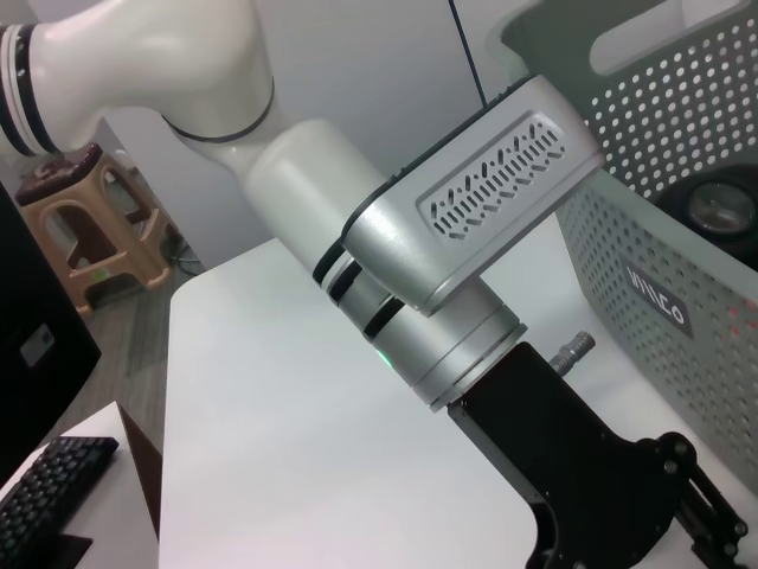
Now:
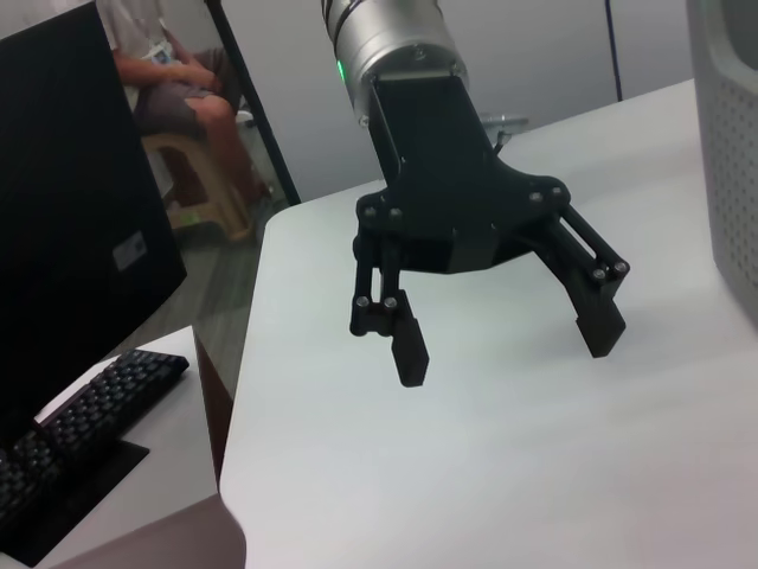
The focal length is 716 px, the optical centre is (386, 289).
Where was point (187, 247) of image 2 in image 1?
[103, 303]
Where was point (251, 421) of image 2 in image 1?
[180, 519]
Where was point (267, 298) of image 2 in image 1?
[180, 383]
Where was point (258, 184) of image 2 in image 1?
[167, 227]
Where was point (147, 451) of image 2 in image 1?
[90, 541]
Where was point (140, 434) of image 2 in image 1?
[80, 524]
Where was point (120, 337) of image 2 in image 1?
[43, 432]
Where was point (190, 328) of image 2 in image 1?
[114, 404]
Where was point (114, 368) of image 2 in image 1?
[43, 460]
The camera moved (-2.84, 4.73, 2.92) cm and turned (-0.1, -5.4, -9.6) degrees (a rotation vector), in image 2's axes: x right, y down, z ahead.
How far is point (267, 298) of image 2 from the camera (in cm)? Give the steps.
Match in image 1: (180, 383)
Lens distortion: small
Corrected for the turn = (180, 383) rotated by (0.1, 5.4, 9.6) degrees = (239, 350)
Disparity in y = 350 - 298 = 52 px
Pixels from centre = 350 - 289 = 61 px
Depth = (focal length * move down - pixels from centre * move ahead) / disparity = (716 * 4.73 - 61 * 2.92) / 52 = (3386.68 - 178.12) / 52 = 3208.56 / 52 = 61.7 cm
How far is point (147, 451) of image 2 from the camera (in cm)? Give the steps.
Match in image 1: (90, 541)
Lens distortion: small
Corrected for the turn = (90, 541) rotated by (0.1, 5.4, 9.6) degrees = (130, 485)
Disparity in y = 485 - 451 = 34 px
Pixels from centre = 485 - 289 = 196 px
Depth = (focal length * move down - pixels from centre * move ahead) / disparity = (716 * 4.73 - 196 * 2.92) / 34 = (3386.68 - 572.32) / 34 = 2814.36 / 34 = 82.8 cm
